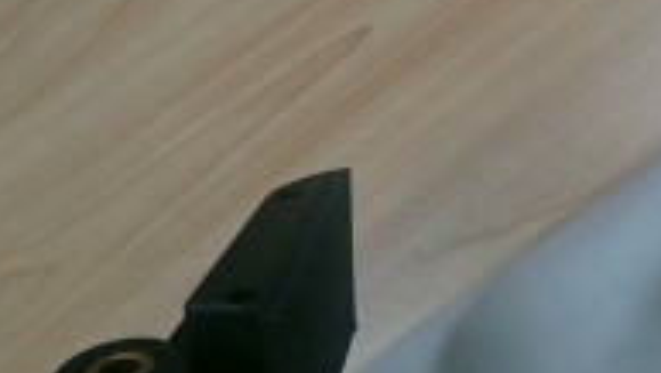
**Where along the depth axis is the spot at <155, 272>, counting from the camera (centimeters)? Number only.**
17.5

**How far does the spot at <49, 172> lie from the point of view of this shot (centimeters)? Number only.**
20.0

**In the actual world, the spot at <268, 94> is how far from the spot at <255, 350> (centimeters)? Number only.**
11.9

**Does the spot at <303, 357> fall at a range of less than 16 centimetres from the camera? Write 1 for yes and 0 for no.**
1

**What's the range from the camera to the spot at <268, 94> (centimeters)? Number only.**
18.5

**What's the distance to the spot at <114, 73> from the camera position (centimeters)? Number only.**
20.7

